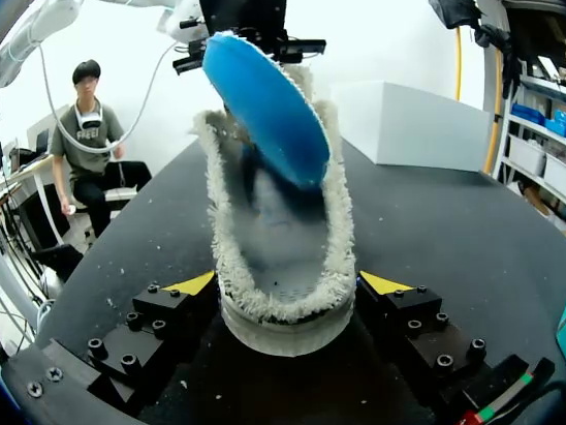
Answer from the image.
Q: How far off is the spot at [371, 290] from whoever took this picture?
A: ~9.1 centimetres.
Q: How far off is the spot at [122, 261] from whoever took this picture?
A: ~14.2 centimetres.
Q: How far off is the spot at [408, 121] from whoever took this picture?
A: ~29.9 centimetres.
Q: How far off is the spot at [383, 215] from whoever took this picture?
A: ~20.4 centimetres.
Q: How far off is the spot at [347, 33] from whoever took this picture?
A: ~110.1 centimetres.
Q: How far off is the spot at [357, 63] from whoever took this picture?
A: ~122.1 centimetres.
